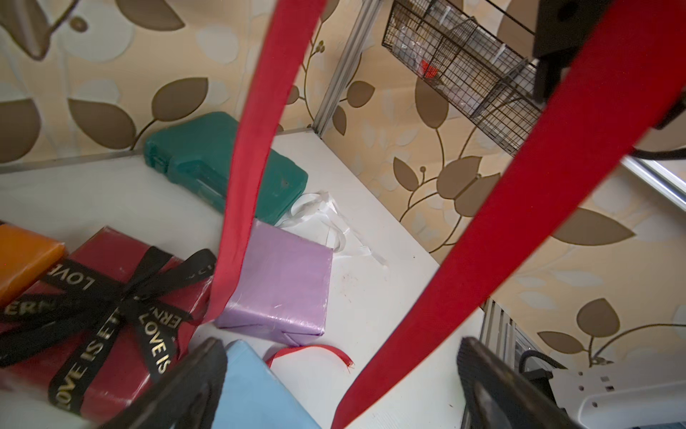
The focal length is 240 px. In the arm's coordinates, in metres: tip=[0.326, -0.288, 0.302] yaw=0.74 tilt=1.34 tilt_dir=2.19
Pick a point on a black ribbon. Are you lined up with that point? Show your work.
Black ribbon: pixel (111, 315)
Going straight down, the gripper lands: below the image
Offset right in the image: about -0.138 m
Offset up in the image: about 0.068 m
Image right, in the arm's axes = (cos(yaw), sin(yaw)) = (cos(0.74), sin(0.74)) = (0.738, 0.674)
Image up, in the arm's axes = (-sin(yaw), cos(yaw)) = (-0.674, 0.738)
Move = offset right * image right + offset up * image up = -0.138 * (0.738, 0.674) + 0.068 * (-0.674, 0.738) = (-0.148, -0.043) m
Goal = tip + move = (0.326, -0.288) + (-0.148, -0.043) = (0.178, -0.331) m
Distance to move = sqrt((-0.148)^2 + (-0.043)^2) = 0.154 m
Lined up (within 0.02 m)? 0.154 >= 0.02, so no
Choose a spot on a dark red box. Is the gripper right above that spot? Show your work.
Dark red box: pixel (111, 256)
Going straight down, the gripper lands: below the image
Offset right in the image: about -0.173 m
Offset up in the image: about 0.124 m
Image right, in the arm's axes = (cos(yaw), sin(yaw)) = (cos(0.74), sin(0.74)) = (0.738, 0.674)
Image up, in the arm's axes = (-sin(yaw), cos(yaw)) = (-0.674, 0.738)
Move = offset right * image right + offset up * image up = -0.173 * (0.738, 0.674) + 0.124 * (-0.674, 0.738) = (-0.211, -0.025) m
Goal = tip + move = (0.326, -0.288) + (-0.211, -0.025) = (0.115, -0.313) m
Distance to move = sqrt((-0.211)^2 + (-0.025)^2) = 0.212 m
Lined up (within 0.02 m)? 0.212 >= 0.02, so no
